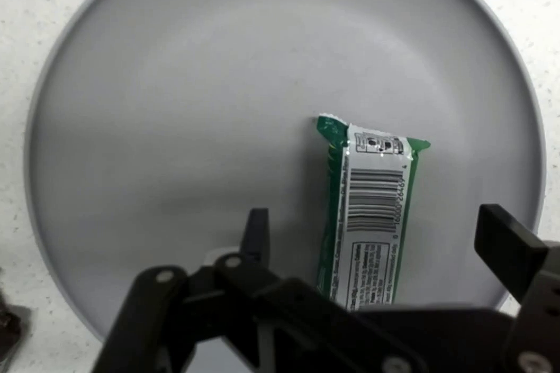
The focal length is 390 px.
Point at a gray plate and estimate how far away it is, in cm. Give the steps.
Location: (170, 97)
Endpoints: (25, 171), (541, 130)
Span in pixels = sqrt((541 - 25)^2 + (171 - 130)^2) = 518 px
Actual span: about 26.0 cm
Distance = focal length * actual span / span in pixels = 390 * 26.0 / 518 = 19.6 cm
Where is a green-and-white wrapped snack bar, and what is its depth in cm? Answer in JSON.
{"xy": [373, 203], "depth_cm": 18.7}
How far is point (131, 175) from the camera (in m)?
0.21
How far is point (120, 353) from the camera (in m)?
0.08
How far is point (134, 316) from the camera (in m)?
0.09
